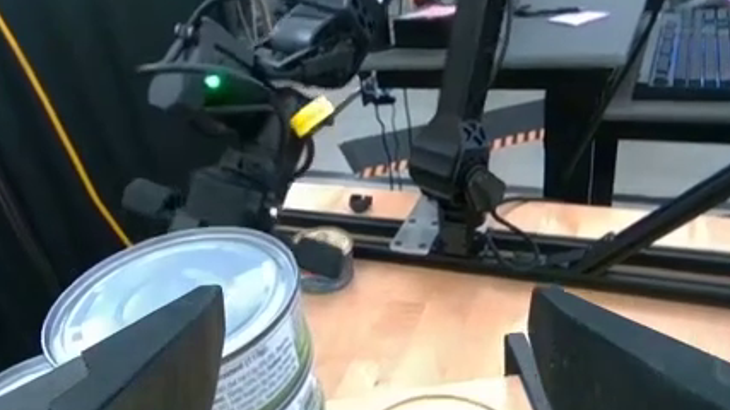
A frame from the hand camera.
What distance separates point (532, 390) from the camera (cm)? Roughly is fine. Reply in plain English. Depth: 30 centimetres.
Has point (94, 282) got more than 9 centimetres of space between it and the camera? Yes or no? Yes
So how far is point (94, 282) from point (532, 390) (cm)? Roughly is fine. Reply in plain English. The distance is about 23 centimetres.
